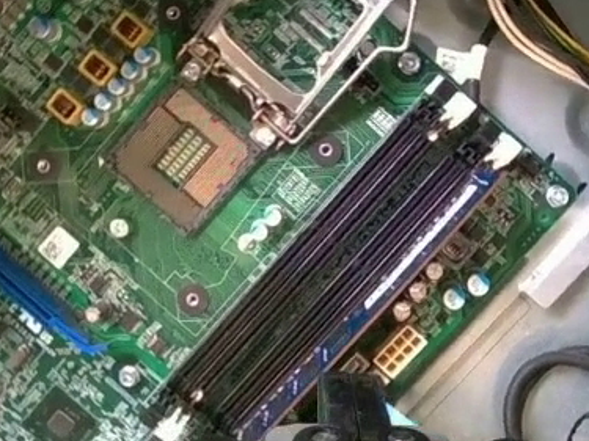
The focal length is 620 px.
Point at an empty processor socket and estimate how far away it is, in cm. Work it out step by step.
Position in the image: (187, 148)
Edge pixels: (142, 122), (225, 193)
Size in pixels = sqrt((225 - 142)**2 + (193 - 122)**2) = 109 px
Real size ~ 4.0 cm
Distance = focal length * real size / size in pixels = 620 * 4.0 / 109 = 22.8 cm
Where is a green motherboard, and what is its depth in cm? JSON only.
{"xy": [115, 54], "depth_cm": 22.9}
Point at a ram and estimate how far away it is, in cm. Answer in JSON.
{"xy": [344, 331], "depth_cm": 20.5}
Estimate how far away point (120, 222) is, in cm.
23.0
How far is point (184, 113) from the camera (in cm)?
22.7
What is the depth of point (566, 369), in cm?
24.6
